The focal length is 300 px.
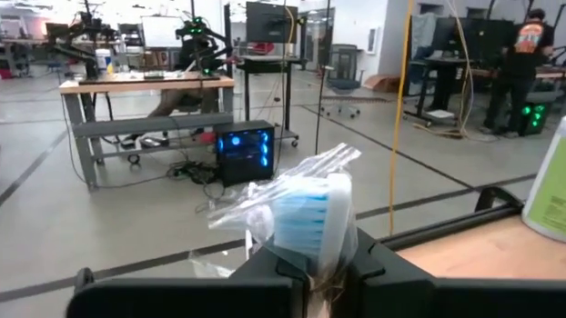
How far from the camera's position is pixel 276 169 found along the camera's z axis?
9.092 ft

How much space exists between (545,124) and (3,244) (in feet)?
20.375

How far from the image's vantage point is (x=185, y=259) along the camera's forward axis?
1.657 meters

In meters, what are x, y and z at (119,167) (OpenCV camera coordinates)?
(-1.544, 0.083, 2.762)

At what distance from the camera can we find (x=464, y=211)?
221.0 centimetres

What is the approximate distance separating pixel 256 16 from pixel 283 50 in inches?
15.97

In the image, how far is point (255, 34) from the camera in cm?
285.4

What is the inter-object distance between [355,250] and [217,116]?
2.578 metres

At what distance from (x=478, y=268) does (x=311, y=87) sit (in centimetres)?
535.6

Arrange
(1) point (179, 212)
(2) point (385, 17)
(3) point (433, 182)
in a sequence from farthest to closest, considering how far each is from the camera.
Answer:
(2) point (385, 17), (3) point (433, 182), (1) point (179, 212)

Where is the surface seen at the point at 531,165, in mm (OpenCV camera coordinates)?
(2582, 72, 3037)

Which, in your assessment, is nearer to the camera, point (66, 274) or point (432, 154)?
point (66, 274)

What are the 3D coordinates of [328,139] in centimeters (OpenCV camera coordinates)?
(56.4, -23.9, 364.1)

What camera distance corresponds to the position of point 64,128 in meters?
3.737

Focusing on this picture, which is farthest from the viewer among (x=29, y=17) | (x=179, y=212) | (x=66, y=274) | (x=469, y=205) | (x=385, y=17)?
(x=385, y=17)

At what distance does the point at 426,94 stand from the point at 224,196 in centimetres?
379.7

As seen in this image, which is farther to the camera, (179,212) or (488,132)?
(488,132)

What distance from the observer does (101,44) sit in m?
2.591

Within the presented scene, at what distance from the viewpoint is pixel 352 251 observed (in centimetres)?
6.9

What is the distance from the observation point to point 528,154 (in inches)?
131.07

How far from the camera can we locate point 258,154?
8.303 feet

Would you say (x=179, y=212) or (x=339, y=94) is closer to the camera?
(x=179, y=212)

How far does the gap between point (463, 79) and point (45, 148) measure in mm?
5227
